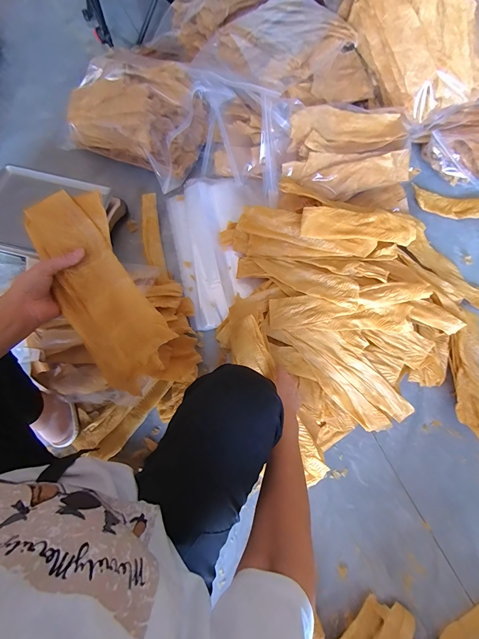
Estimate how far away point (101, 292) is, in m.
0.41
